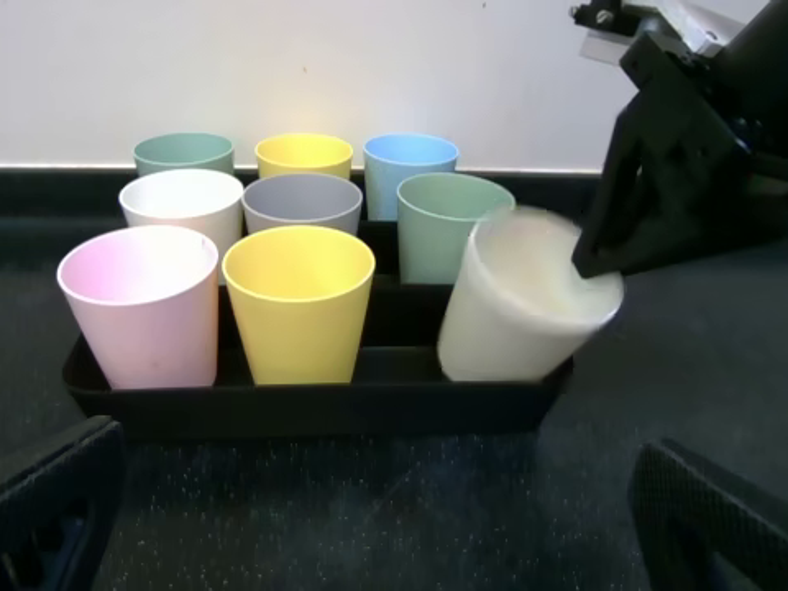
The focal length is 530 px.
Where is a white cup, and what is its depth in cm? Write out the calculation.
Position in the image: (519, 304)
Edges: (511, 379), (561, 217)
Size in pixels = sqrt((561 - 511)^2 + (379 - 217)^2) = 170 px
True size ≈ 8.6 cm
Distance from the camera = focal length * true size / size in pixels = 530 * 8.6 / 170 = 26.8 cm
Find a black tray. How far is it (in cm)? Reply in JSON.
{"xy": [314, 407], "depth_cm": 27.9}
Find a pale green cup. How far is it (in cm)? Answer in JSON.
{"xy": [445, 222], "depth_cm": 33.5}
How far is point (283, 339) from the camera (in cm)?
26.2
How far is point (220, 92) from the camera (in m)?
0.492
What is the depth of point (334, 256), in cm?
31.0
